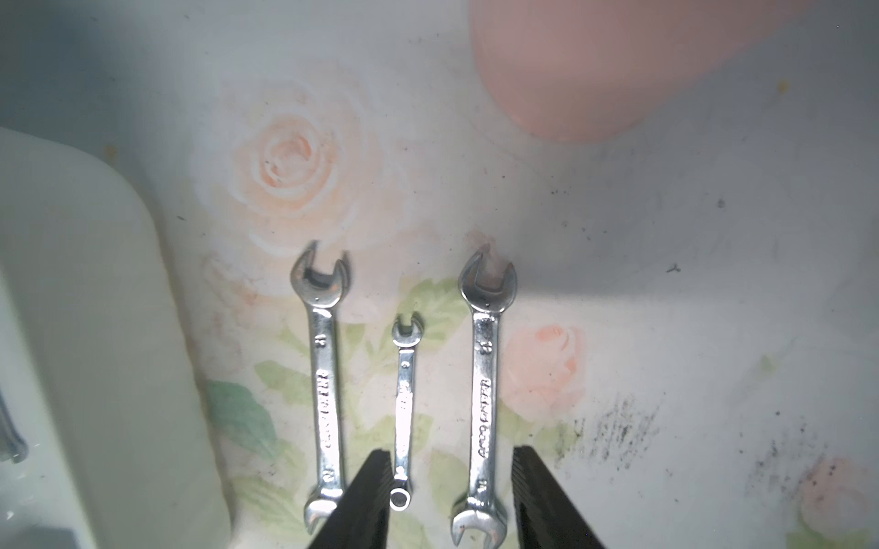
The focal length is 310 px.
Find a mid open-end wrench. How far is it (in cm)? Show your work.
Position in the image: (322, 288)
Endpoints: (319, 272), (319, 519)
Apparent size = 519 - 272 = 247 px
Physical size ≈ 12.9 cm
Distance = focal length * physical size / apparent size = 310 * 12.9 / 247 = 16.2 cm
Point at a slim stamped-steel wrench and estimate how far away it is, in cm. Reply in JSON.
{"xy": [404, 340], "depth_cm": 15.1}
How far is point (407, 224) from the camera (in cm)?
14.5
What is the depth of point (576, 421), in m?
0.16
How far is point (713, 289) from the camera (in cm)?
14.2
